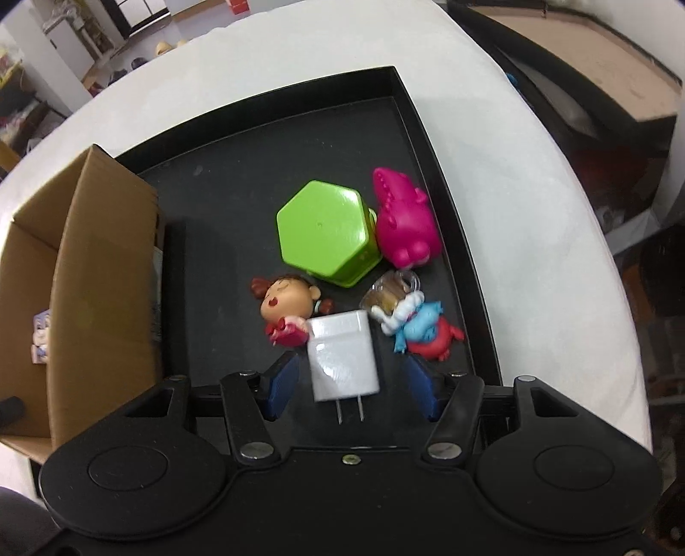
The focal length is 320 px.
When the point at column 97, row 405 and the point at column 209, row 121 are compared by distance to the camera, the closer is the point at column 97, row 405.
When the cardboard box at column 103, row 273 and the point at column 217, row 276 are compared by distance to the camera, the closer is the cardboard box at column 103, row 273.
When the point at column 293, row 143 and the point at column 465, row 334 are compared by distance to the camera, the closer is the point at column 465, row 334.
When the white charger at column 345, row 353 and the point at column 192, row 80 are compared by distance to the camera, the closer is the white charger at column 345, row 353.
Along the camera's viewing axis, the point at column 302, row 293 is 167 millimetres out.
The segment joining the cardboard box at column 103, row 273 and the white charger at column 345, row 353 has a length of 145 millimetres.
